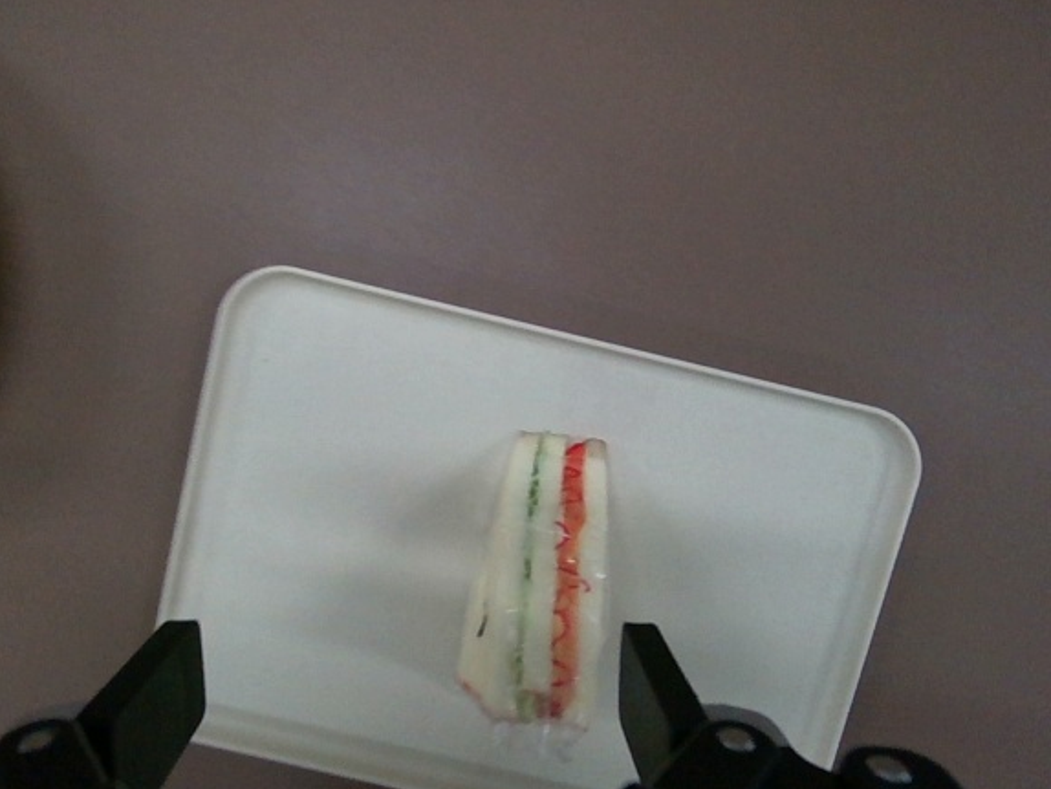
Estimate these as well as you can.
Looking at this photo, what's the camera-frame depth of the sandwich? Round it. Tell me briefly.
I'd say 13 inches.
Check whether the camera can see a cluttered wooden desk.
Nope.
